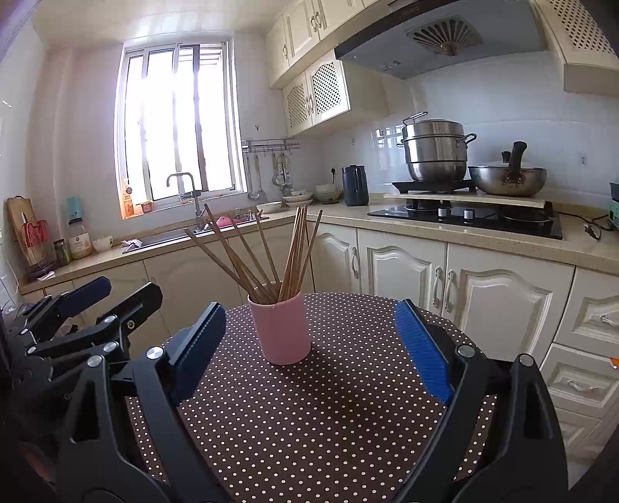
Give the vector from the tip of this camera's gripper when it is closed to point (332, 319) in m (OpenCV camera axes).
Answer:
(0.040, 0.121, 0.315)

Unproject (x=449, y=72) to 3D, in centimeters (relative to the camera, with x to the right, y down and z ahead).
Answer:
(72.0, -86.1, 85.5)

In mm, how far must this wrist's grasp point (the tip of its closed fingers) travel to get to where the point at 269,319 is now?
206

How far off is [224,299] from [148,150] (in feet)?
3.978

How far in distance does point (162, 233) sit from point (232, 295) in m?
0.710

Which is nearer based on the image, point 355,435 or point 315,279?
point 355,435

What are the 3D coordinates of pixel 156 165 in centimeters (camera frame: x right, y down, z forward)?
(-111.2, -51.6, 139.1)

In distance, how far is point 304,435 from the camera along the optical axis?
20.1cm

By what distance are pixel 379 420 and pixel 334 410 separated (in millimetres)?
58

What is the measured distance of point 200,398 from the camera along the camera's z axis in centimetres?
25.7

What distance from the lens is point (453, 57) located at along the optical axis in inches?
29.36

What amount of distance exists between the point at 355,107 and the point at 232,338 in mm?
1248

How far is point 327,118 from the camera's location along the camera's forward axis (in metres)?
1.340

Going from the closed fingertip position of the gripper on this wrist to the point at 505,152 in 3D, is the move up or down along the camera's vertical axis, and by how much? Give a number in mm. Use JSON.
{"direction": "up", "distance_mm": 338}

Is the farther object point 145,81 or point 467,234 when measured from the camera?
point 145,81

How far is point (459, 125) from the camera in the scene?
730 millimetres

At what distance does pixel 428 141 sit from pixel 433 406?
87.4cm

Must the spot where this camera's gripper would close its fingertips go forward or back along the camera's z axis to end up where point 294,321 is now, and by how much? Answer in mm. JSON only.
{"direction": "forward", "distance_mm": 194}

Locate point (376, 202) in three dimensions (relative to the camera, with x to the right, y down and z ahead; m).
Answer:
(0.383, -0.207, 1.353)

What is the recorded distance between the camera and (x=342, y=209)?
1287mm

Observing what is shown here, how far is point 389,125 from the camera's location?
1334 mm

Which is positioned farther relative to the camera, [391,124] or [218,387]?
[391,124]

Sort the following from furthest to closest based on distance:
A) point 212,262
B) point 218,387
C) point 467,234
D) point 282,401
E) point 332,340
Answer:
point 212,262 > point 467,234 > point 332,340 > point 218,387 > point 282,401

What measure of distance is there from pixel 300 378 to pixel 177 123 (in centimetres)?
181.5

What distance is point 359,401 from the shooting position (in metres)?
0.244

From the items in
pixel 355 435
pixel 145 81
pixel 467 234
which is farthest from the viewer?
pixel 145 81

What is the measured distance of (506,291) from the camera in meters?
0.469
